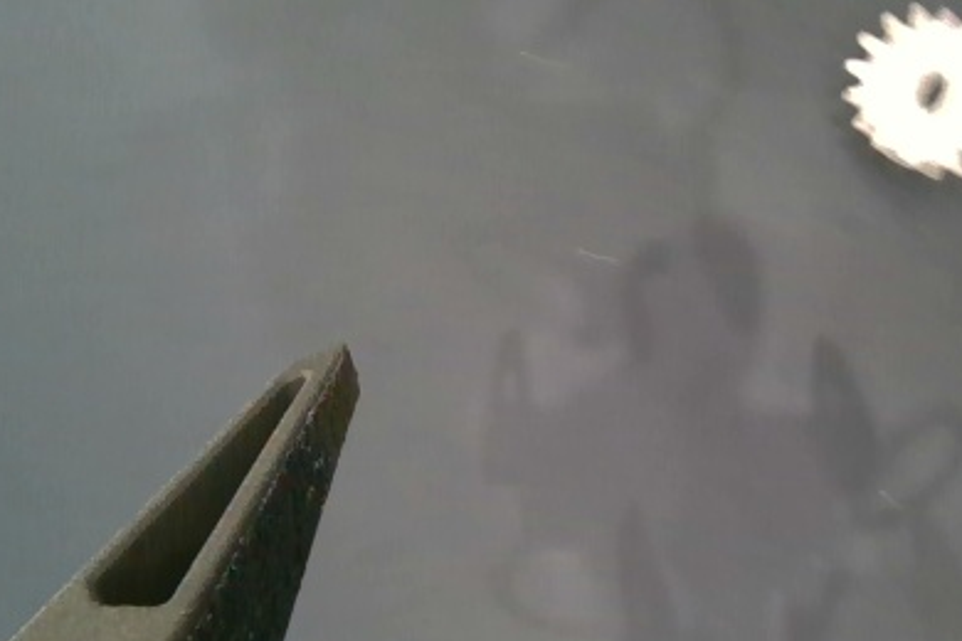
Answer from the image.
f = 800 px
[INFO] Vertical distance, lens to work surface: 10.7 inches
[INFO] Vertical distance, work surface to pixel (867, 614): 0.0 inches
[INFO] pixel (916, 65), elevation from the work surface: 0.9 inches
